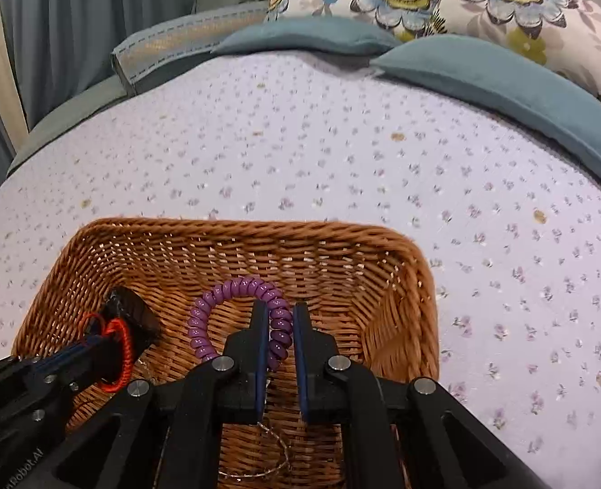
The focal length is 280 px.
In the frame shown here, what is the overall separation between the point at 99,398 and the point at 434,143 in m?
0.464

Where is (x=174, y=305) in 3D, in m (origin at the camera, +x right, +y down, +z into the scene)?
(-0.099, 0.049, 0.200)

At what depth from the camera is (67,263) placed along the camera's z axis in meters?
0.180

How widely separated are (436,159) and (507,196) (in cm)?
10.5

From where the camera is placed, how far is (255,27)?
67.7 centimetres

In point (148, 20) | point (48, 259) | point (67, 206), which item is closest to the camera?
point (48, 259)

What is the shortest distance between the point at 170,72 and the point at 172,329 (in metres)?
0.972

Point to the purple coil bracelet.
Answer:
[210,303]

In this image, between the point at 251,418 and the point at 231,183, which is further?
the point at 231,183

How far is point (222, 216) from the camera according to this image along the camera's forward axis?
272mm

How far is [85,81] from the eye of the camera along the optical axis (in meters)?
1.277

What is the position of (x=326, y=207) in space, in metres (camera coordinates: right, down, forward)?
(0.026, -0.036, 0.270)

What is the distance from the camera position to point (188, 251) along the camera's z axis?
0.189m

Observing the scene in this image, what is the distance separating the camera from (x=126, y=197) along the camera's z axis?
31.7cm

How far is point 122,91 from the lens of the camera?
917 millimetres

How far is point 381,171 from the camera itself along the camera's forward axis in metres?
0.316

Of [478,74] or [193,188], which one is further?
[478,74]

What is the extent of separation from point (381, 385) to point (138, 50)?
110.8 centimetres
